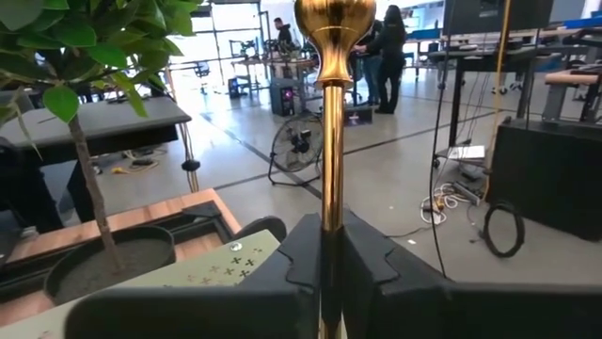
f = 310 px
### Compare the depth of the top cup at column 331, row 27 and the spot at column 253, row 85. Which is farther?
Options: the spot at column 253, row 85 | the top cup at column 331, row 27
the spot at column 253, row 85

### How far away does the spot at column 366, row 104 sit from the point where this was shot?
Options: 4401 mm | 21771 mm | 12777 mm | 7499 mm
4401 mm

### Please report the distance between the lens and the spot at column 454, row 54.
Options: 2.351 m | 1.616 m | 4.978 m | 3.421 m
2.351 m

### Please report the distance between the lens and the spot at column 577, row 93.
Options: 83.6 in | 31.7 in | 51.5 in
83.6 in

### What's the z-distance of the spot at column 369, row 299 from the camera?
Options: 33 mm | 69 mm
69 mm

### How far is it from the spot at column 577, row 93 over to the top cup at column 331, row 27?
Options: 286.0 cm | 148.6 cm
286.0 cm

